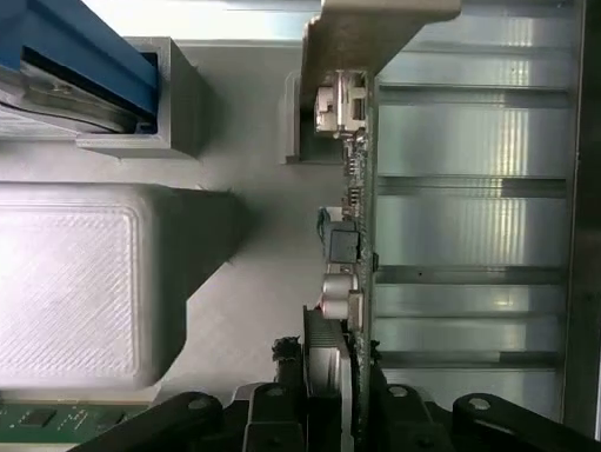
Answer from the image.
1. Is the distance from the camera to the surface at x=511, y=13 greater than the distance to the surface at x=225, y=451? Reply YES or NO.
YES
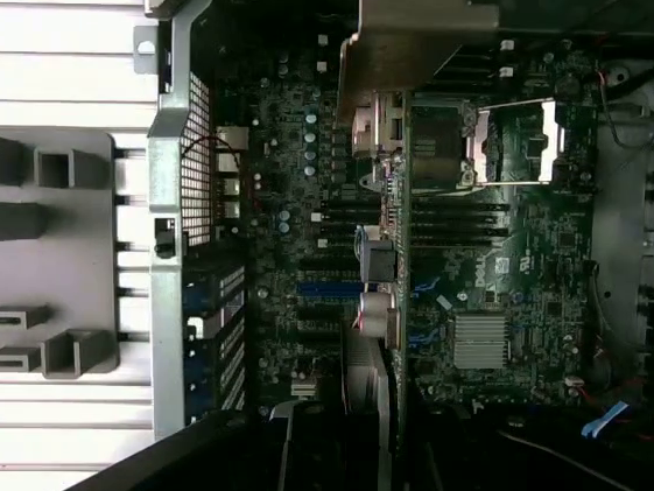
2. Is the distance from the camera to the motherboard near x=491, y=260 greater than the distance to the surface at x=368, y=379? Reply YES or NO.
YES
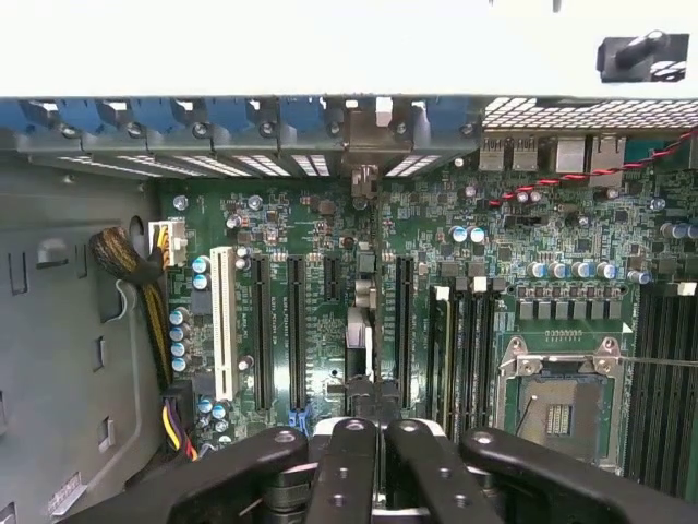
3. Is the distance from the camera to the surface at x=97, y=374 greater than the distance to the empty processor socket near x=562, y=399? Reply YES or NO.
NO
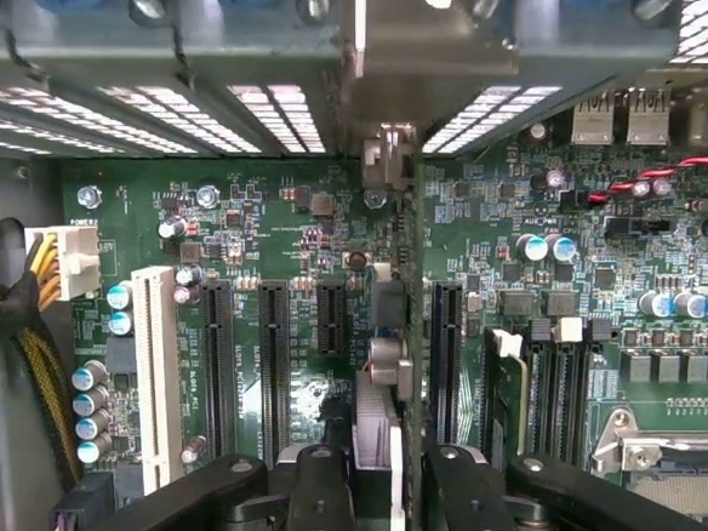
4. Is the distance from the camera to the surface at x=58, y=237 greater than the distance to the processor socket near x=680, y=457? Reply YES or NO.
NO
